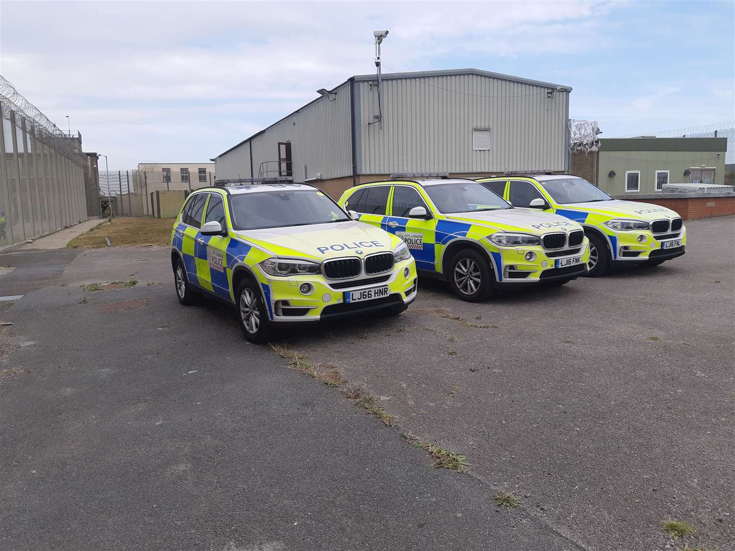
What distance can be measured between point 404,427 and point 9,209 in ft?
59.1

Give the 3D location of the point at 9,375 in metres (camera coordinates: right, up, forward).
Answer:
(-3.35, -0.94, 5.69)

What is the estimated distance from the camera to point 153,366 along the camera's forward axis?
5.87 m

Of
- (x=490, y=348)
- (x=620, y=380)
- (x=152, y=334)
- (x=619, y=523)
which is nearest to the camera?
(x=619, y=523)

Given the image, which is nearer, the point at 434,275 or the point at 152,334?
the point at 152,334

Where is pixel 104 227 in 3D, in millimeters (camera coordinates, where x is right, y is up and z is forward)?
(-13775, 2499, 31797)

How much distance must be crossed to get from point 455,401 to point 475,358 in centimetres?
111

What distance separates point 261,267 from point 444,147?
1632 centimetres

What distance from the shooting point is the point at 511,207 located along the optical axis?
9828mm

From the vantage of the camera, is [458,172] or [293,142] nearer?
[458,172]

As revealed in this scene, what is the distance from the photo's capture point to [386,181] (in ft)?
33.5

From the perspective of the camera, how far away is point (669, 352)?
5727 mm

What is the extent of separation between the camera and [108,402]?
16.1 feet

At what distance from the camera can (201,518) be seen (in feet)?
10.3

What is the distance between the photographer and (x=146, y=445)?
4055 mm

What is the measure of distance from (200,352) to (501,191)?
7.06m

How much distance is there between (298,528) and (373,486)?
0.54m

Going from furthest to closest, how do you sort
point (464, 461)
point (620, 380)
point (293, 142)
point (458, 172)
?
point (293, 142) > point (458, 172) > point (620, 380) > point (464, 461)

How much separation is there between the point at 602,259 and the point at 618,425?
21.5ft

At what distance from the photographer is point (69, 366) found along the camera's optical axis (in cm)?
596

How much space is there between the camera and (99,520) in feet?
10.4

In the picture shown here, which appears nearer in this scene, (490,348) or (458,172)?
(490,348)

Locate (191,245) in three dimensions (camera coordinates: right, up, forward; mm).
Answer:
(-2357, 400, 8141)
